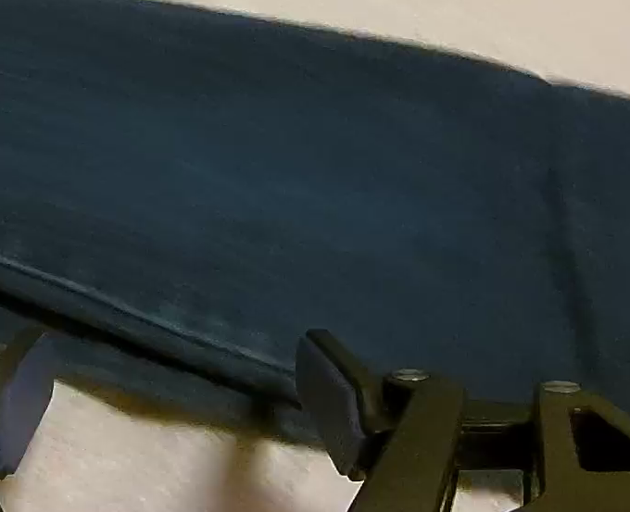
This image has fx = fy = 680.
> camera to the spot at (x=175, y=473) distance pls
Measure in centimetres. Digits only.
18.2
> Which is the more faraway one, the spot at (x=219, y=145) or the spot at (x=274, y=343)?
spot at (x=219, y=145)
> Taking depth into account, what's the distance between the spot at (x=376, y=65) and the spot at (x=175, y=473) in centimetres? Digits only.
18.5
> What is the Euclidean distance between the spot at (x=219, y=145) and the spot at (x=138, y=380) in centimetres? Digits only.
9.7
